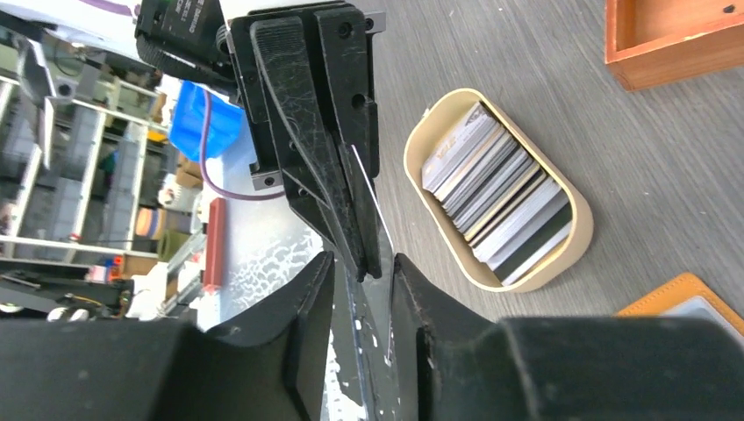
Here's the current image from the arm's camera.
The distance from the fingertips to the oval tan dish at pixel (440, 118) is 263 millimetres.
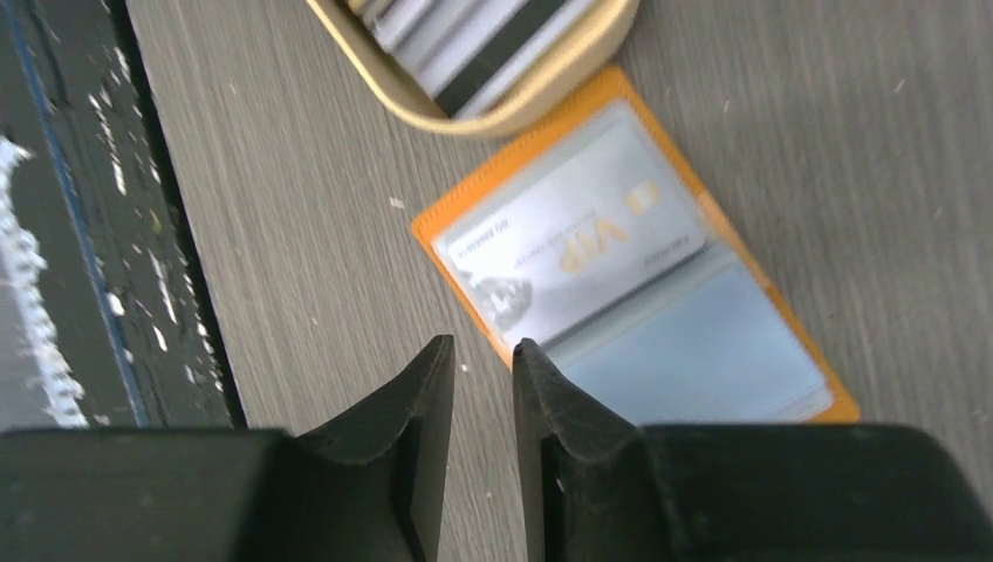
The distance from the fingertips to the card holder at pixel (581, 240) is 68 millimetres.
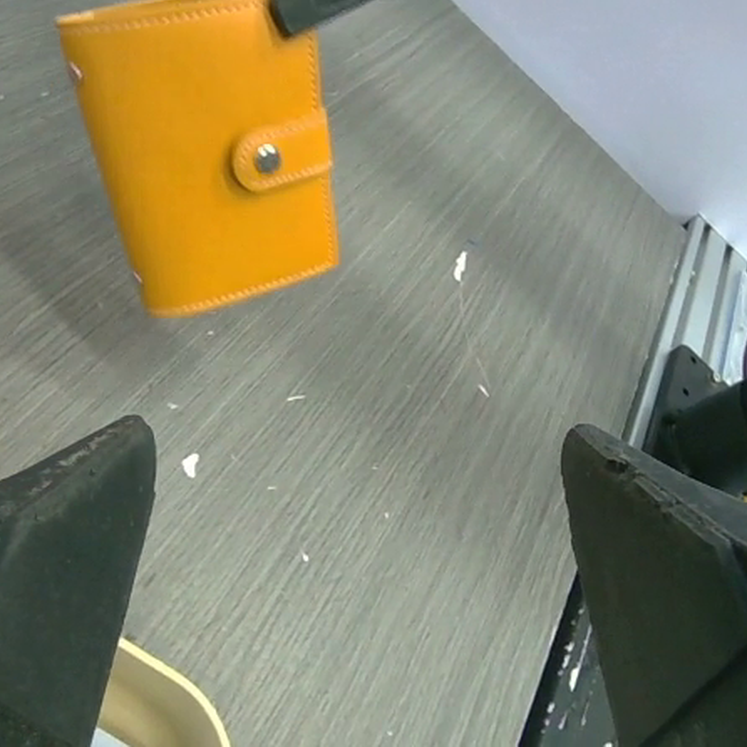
The distance from the fingertips to the card holder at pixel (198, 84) is 138 millimetres.
